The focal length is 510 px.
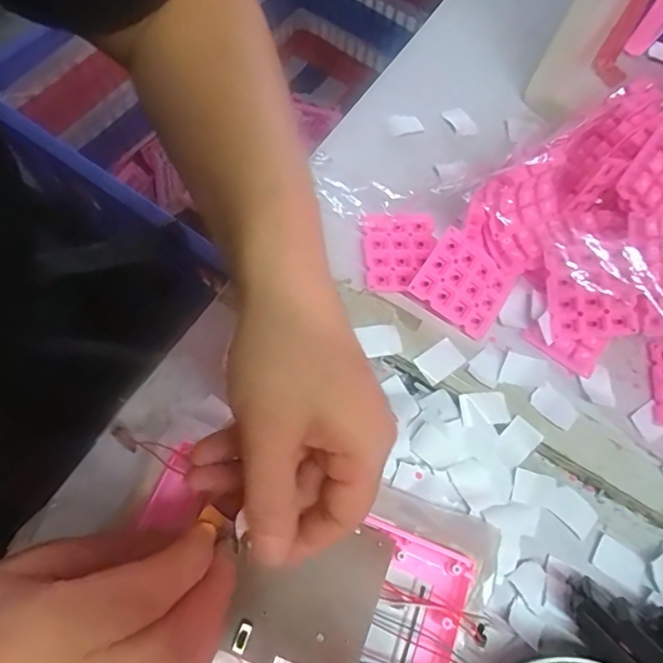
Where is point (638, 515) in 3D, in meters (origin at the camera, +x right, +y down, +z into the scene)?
(0.190, 0.114, 0.317)

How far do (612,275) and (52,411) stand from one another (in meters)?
0.417

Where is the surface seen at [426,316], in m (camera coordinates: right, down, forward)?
(0.063, -0.010, 0.339)

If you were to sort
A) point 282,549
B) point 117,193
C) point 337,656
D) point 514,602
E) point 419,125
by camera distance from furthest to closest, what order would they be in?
1. point 117,193
2. point 419,125
3. point 514,602
4. point 337,656
5. point 282,549

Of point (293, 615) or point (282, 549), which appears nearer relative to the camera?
point (282, 549)

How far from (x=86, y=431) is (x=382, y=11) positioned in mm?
1115

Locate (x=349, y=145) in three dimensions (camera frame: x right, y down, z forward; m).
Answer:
(0.014, -0.145, 0.400)

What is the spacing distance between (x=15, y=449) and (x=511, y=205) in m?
0.402

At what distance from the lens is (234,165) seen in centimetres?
25.1

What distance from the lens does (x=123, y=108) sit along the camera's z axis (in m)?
0.617

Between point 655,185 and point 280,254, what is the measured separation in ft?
0.839

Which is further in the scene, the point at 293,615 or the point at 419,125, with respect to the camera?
the point at 419,125

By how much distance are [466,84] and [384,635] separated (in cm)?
43.3

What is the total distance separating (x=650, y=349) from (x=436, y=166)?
0.199 meters

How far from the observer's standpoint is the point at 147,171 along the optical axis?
1.018m

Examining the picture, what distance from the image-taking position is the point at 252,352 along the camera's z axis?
0.201 m

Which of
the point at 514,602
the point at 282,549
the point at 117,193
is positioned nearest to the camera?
the point at 282,549

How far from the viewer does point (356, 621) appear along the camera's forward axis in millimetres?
248

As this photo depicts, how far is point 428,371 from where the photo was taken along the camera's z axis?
0.325 metres

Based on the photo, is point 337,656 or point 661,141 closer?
point 337,656

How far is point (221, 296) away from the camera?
1.127ft

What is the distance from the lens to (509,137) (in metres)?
0.419

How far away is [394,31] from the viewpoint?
45.42 inches
